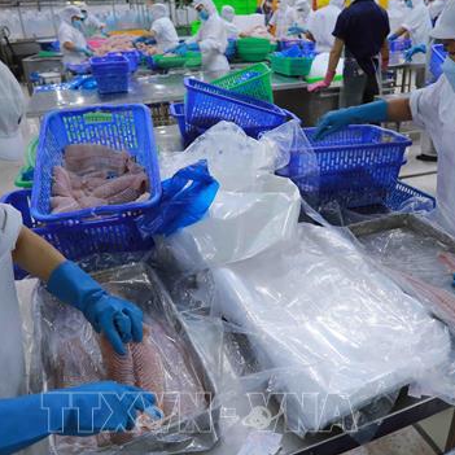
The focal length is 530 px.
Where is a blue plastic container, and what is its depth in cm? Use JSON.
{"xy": [81, 232], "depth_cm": 130.1}
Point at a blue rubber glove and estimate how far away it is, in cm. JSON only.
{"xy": [52, 418], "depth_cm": 80.5}
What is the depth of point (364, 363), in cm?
96.5
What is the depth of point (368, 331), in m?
1.03
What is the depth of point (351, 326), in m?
1.05
